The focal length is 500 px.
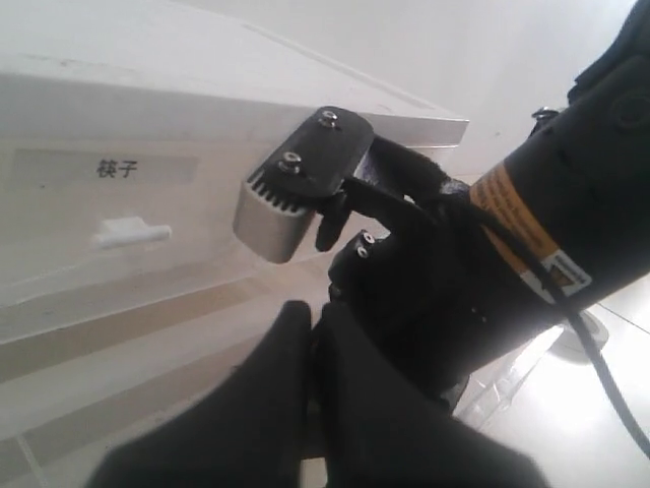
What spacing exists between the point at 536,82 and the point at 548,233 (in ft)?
3.281

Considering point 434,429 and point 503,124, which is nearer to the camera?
point 434,429

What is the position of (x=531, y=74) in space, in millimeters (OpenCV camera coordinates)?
(423, -297, 1023)

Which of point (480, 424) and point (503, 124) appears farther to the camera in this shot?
point (503, 124)

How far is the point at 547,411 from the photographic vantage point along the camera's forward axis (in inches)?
18.03

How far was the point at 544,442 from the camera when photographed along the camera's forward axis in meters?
0.419

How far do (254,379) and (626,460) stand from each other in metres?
0.472

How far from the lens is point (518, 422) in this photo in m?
0.432

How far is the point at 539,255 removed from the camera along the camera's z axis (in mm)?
175

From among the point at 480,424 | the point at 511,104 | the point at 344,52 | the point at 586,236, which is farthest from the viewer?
the point at 511,104

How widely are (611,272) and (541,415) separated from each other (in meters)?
0.335

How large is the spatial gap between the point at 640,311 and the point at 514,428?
1.405ft

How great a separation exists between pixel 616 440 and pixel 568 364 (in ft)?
0.340

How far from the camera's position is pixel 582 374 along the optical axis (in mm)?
530

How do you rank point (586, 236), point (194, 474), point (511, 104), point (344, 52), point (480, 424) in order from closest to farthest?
point (194, 474) < point (586, 236) < point (480, 424) < point (344, 52) < point (511, 104)

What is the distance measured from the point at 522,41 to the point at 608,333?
568 mm

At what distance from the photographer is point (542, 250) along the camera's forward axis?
0.570 ft

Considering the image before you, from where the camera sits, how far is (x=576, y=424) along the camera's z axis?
17.77 inches

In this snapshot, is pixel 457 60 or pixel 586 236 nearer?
pixel 586 236

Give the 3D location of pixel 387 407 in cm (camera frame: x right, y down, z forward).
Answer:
(0.9, 2.6, 7.1)

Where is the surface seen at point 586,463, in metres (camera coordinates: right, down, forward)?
(0.214, 0.196, 0.410)

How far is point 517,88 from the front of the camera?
3.333 feet

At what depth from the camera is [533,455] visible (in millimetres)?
400
